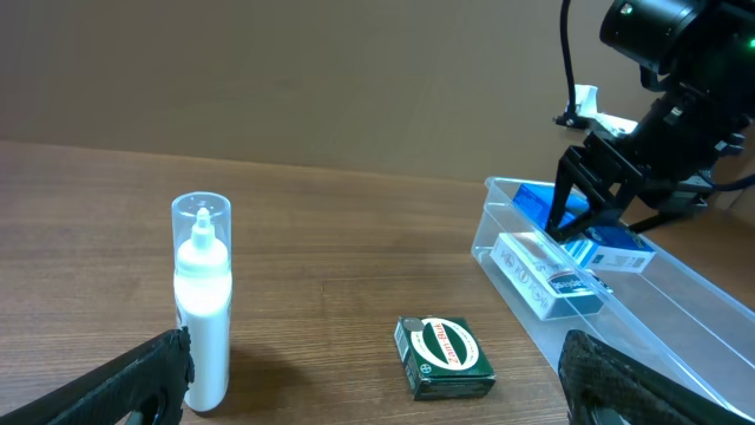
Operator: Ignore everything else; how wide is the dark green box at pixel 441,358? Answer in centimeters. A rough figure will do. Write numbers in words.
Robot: Seven centimetres
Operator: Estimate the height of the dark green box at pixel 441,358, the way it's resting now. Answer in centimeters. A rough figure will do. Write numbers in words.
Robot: Three centimetres
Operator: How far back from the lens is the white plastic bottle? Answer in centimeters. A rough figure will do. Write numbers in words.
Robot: Nineteen centimetres
